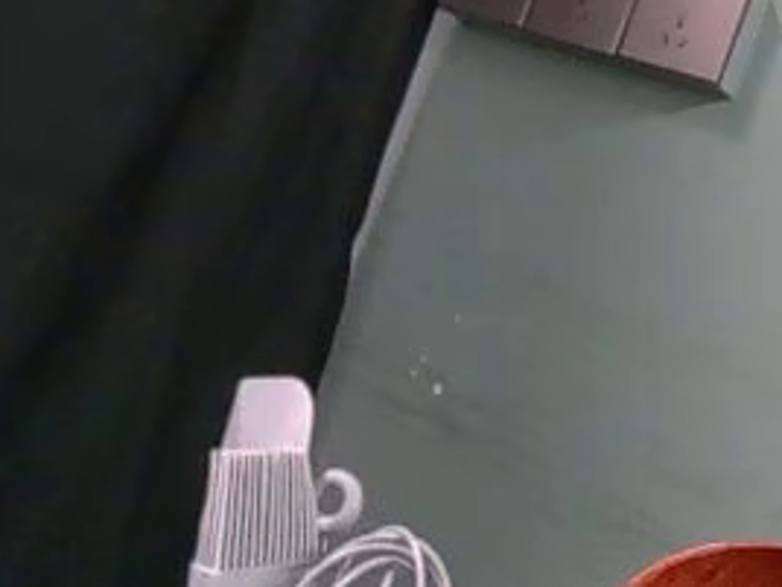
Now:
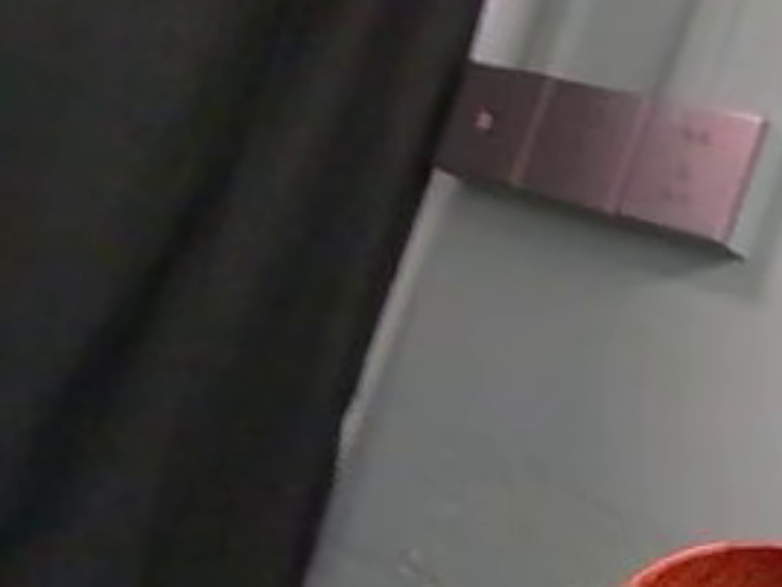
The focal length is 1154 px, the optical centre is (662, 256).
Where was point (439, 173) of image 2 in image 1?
[441, 12]
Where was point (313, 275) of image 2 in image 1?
[326, 105]
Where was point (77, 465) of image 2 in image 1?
[115, 274]
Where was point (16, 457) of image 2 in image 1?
[60, 264]
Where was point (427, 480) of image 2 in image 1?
[433, 293]
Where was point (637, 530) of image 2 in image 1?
[632, 333]
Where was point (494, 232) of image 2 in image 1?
[493, 69]
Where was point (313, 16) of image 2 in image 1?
out of view
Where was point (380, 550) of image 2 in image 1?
[389, 355]
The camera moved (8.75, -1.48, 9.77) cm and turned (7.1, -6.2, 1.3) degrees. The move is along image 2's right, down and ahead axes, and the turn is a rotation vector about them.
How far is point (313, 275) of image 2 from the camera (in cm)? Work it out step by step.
Same point in image 1: (326, 105)
Lens distortion: small
Corrected for the turn = (326, 105) rotated by (-7.1, 6.2, -1.3) degrees = (458, 257)
Parallax in x = 458 - 313 = 145 px
Pixels from centre = 458 - 662 = -204 px
Depth = (focal length · move right - pixels from centre · move ahead) / parallax = (1154 · 8.75 - (-204) · 9.77) / 145 = (10097.5 - (-1993.08)) / 145 = 12090.58 / 145 = 83.4 cm
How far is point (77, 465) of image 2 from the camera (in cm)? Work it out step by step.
Same point in image 1: (115, 274)
Lens distortion: small
Corrected for the turn = (115, 274) rotated by (-7.1, 6.2, -1.3) degrees = (259, 425)
Parallax in x = 259 - 77 = 182 px
Pixels from centre = 259 - 662 = -403 px
Depth = (focal length · move right - pixels from centre · move ahead) / parallax = (1154 · 8.75 - (-403) · 9.77) / 182 = (10097.5 - (-3937.31)) / 182 = 14034.81 / 182 = 77.1 cm
